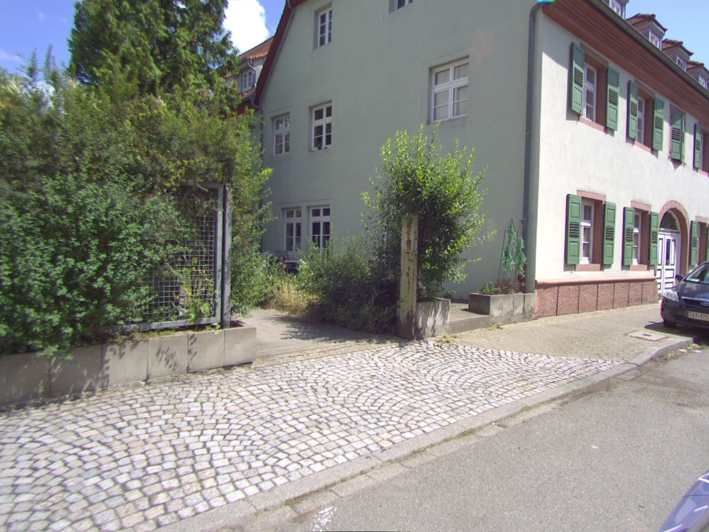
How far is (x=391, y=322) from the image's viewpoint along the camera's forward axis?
7480mm

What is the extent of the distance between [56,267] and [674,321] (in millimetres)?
10630

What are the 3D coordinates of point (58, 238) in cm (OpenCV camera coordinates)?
(-259, -23, 387)

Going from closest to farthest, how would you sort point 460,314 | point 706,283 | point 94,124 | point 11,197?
point 11,197
point 94,124
point 460,314
point 706,283

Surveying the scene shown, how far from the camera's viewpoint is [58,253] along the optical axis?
387 cm

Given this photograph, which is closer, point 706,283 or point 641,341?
point 641,341

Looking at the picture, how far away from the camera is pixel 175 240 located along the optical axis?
5.60m

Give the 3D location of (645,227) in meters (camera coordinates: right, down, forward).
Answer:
(8.88, -1.14, 13.30)

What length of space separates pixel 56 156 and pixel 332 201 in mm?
10448

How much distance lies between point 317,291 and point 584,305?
22.7ft

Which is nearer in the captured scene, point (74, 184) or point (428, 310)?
point (74, 184)

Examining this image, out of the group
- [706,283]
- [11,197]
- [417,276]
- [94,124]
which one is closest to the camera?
[11,197]

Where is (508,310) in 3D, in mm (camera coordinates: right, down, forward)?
(3037, 858, 8678)

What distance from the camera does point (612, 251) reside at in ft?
37.4

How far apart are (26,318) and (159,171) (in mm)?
1852

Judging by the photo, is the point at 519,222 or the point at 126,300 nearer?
the point at 126,300

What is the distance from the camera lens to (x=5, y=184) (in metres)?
3.55

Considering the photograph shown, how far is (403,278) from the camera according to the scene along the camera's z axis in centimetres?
711

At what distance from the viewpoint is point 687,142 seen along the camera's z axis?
14895mm

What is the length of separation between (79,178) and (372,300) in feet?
15.8

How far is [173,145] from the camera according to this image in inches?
180

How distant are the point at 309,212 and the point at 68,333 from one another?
11.3 metres

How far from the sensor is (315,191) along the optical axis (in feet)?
47.8
